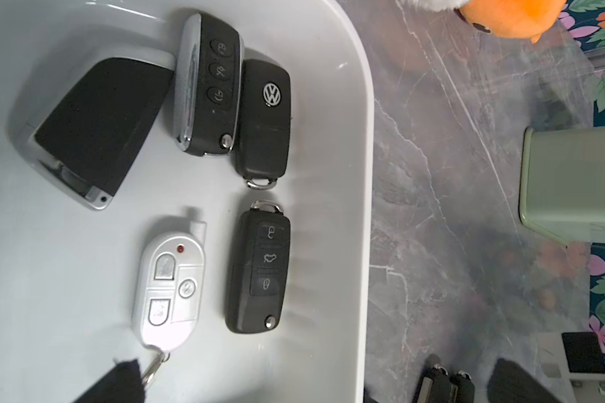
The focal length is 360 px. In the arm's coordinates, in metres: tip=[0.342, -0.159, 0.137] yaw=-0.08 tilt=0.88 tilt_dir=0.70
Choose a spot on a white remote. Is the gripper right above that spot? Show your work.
White remote: at (169, 286)
Where the gripper would land: (177, 304)
Offset right in the image ≈ -0.005 m
Offset up in the image ≈ 0.009 m
Image right, in the arm's axes = (cos(yaw), sin(yaw)) = (cos(-0.08), sin(-0.08)) = (0.997, -0.080)
Image up, in the arm's axes = (-sin(yaw), cos(yaw)) = (0.080, 0.997)
Move = offset right × image right + offset up × image up = -0.005 × (0.997, -0.080) + 0.009 × (0.080, 0.997) = (-0.004, 0.009) m
Target = tip + move = (0.342, -0.159) + (-0.004, 0.009) = (0.338, -0.150) m
Length of the move = √((-0.004)² + 0.009²) = 0.010 m
Lined up (within 0.02 m)? 0.010 < 0.02, so yes
